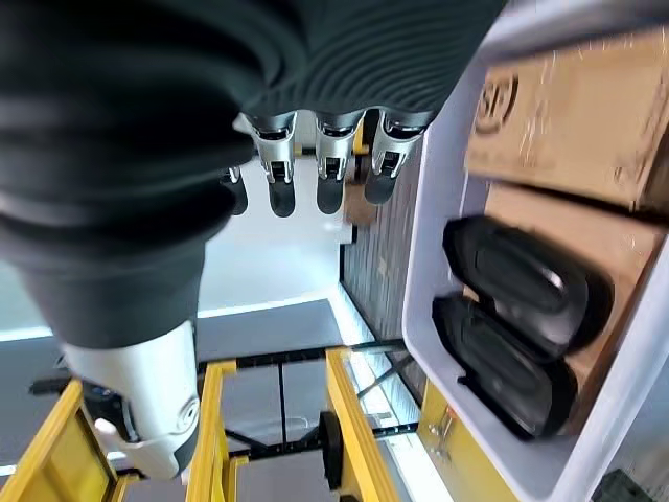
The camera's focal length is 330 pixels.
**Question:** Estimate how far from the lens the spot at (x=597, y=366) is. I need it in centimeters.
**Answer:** 35.0 centimeters

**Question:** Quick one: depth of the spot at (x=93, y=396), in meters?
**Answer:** 0.070 meters

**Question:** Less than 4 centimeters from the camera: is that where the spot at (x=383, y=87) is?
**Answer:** no

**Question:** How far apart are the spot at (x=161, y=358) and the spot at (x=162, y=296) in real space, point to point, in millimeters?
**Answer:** 15 millimeters

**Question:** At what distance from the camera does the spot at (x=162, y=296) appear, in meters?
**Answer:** 0.065 meters

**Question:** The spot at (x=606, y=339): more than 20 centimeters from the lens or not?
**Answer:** yes

